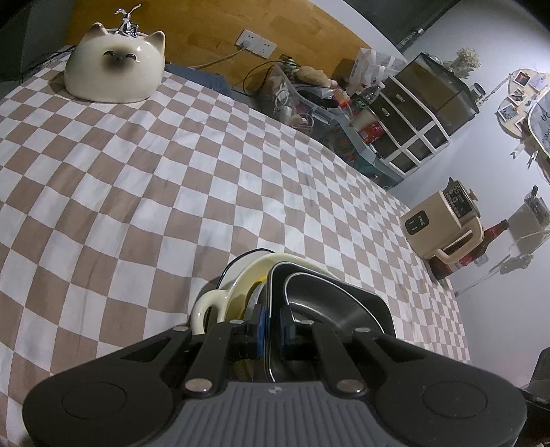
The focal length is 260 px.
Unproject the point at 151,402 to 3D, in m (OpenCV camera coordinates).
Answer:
(-0.030, 0.037, 0.049)

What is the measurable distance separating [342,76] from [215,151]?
3.540 feet

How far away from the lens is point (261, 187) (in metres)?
0.372

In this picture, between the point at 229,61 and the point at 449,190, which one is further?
the point at 229,61

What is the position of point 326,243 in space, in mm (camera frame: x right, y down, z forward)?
(80, -12, 391)

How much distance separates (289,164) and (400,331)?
0.361 metres

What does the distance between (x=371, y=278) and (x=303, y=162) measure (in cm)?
25.8

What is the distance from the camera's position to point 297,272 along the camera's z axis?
187 millimetres

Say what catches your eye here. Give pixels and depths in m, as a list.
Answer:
- shiny dark bowl (319, 303): 0.199 m
- cream handled bowl (209, 305): 0.168 m
- black square dish (364, 309): 0.198 m
- checkered cloth (137, 179): 0.254 m

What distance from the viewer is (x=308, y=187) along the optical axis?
1.448 feet

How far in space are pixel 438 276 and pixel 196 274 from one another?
654mm

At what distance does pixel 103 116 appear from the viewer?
0.262m

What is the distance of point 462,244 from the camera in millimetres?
527

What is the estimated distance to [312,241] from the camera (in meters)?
0.374

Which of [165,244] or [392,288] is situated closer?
[165,244]

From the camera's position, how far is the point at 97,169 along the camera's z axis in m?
0.227

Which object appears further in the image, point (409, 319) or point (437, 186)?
point (437, 186)

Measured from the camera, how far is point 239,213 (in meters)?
0.315
